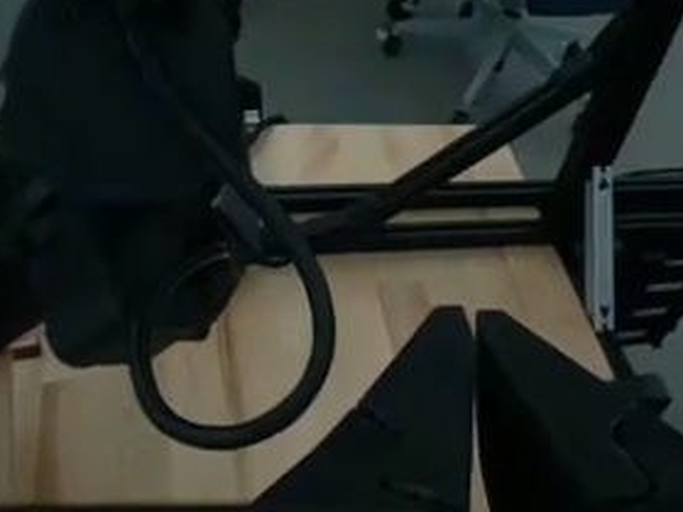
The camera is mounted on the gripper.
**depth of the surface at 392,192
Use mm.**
That's 729 mm.

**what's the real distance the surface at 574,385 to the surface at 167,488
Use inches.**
Around 21.6 in.

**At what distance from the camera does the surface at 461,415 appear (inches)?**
Roughly 2.9 in.

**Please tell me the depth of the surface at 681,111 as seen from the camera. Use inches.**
It's 105.0 in away.

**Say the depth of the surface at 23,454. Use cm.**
Maybe 58.9 cm.

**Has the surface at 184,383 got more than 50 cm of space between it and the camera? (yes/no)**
yes

